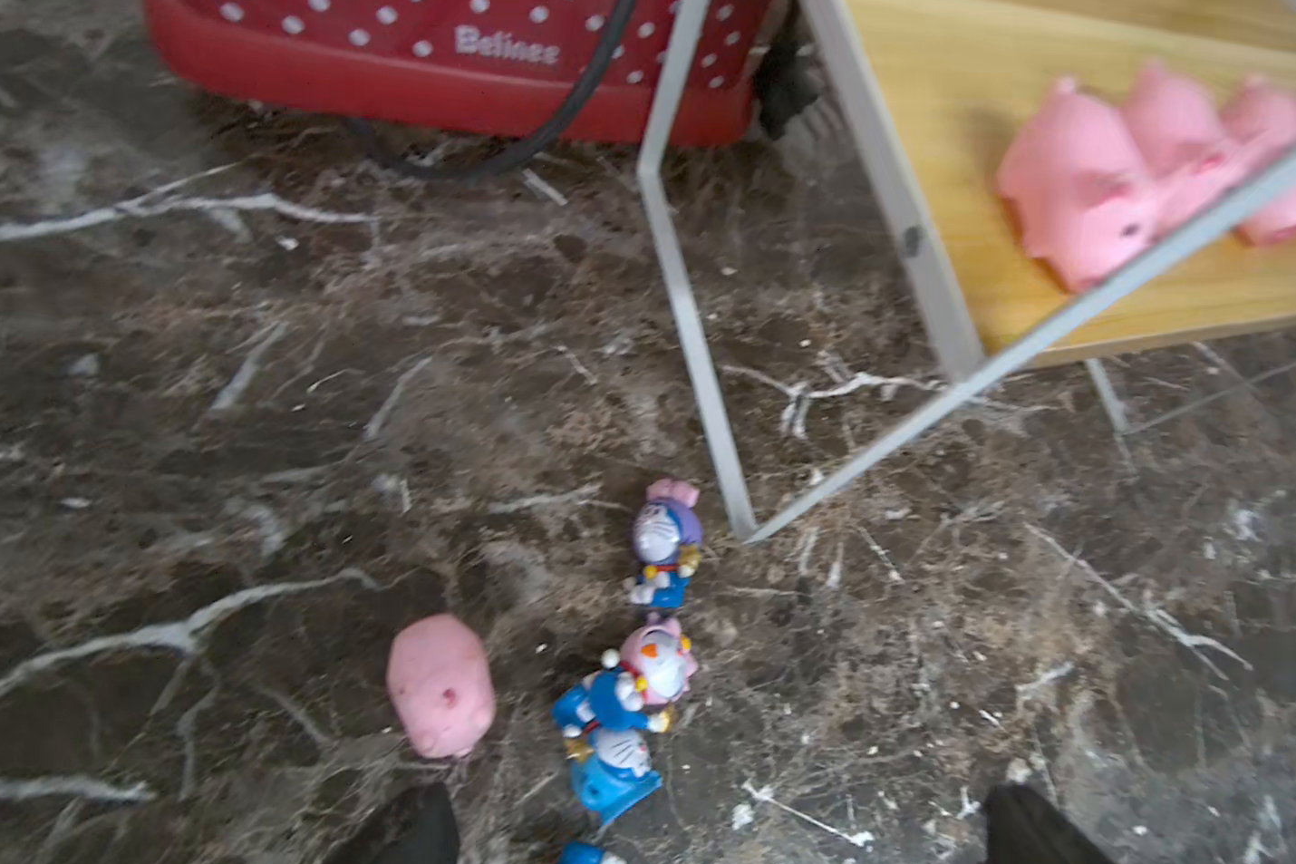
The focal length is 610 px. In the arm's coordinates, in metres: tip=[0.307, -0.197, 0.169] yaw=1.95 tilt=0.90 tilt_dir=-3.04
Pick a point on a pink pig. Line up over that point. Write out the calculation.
Pink pig: at (1076, 180)
Where the gripper would land: (591, 767)
Error right in the image ≈ 0.087 m
Error up in the image ≈ 0.128 m
Image right, in the arm's axes = (cos(yaw), sin(yaw)) = (cos(1.95), sin(1.95)) = (-0.370, 0.929)
Image up, in the arm's axes = (-sin(yaw), cos(yaw)) = (-0.929, -0.370)
Move = error right · image right + error up · image up = 0.087 · (-0.370, 0.929) + 0.128 · (-0.929, -0.370) = (-0.151, 0.033) m
Target = tip + move = (0.307, -0.197) + (-0.151, 0.033) = (0.156, -0.164) m
Distance to move = √((-0.151)² + 0.033²) = 0.155 m
Lined up already (within 0.02 m)? 0.155 ≥ 0.02, so no
